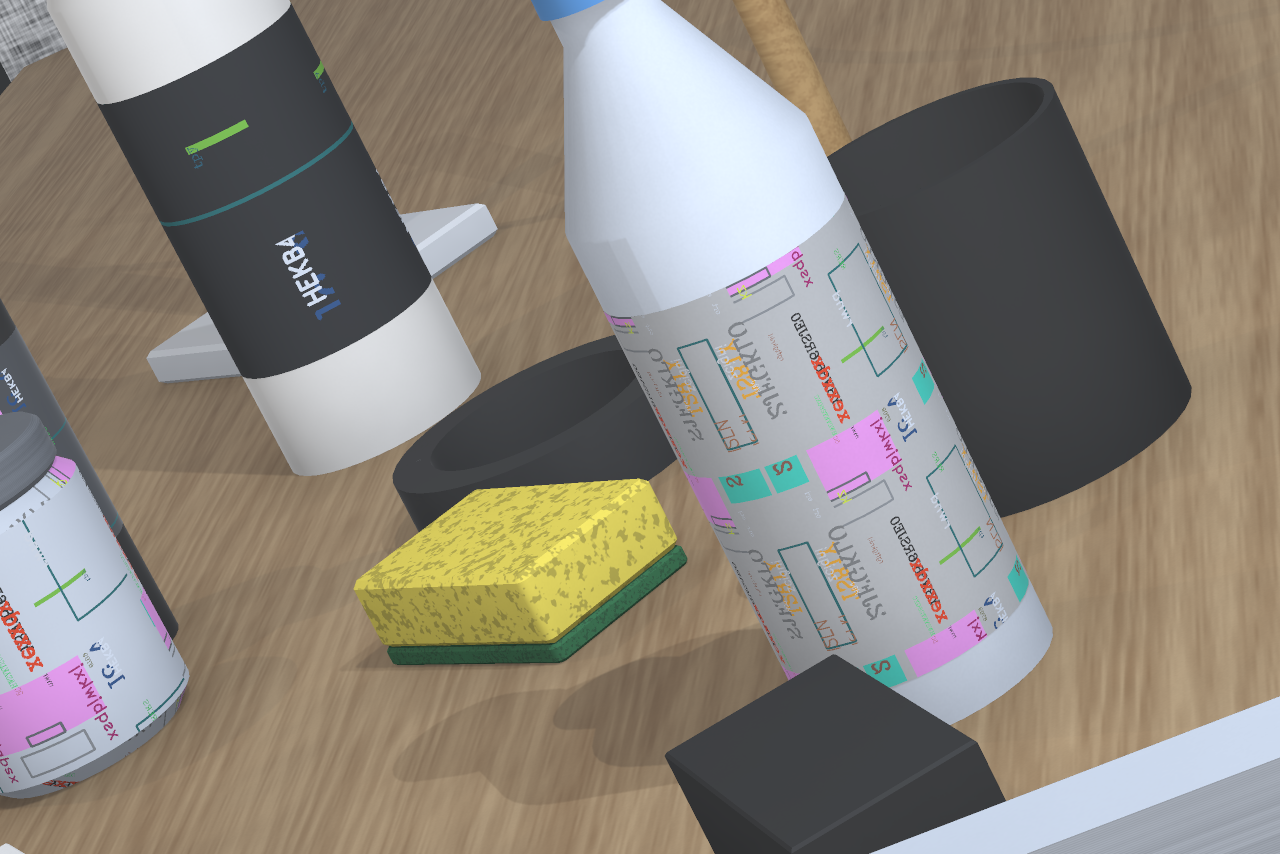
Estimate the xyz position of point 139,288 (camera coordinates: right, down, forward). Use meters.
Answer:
(-0.224, -0.062, 1.956)

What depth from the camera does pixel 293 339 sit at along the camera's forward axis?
4.983 feet

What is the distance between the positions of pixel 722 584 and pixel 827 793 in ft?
0.909

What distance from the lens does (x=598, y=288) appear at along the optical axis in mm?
1062

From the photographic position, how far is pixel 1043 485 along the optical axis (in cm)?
118.4

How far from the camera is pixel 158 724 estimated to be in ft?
4.450

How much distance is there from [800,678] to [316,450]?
20.45 inches

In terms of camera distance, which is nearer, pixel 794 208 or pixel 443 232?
pixel 794 208

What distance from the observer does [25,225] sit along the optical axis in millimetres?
2214

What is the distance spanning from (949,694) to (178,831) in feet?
0.949

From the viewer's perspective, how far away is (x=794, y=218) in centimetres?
104.4

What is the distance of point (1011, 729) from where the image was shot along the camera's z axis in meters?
1.056

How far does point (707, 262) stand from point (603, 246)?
27 mm

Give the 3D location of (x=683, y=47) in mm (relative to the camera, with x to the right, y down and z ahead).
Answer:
(10, -91, 1046)

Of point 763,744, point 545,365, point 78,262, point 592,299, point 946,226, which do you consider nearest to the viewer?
point 763,744

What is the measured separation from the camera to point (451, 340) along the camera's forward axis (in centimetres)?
154.6

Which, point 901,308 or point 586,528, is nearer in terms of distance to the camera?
point 901,308
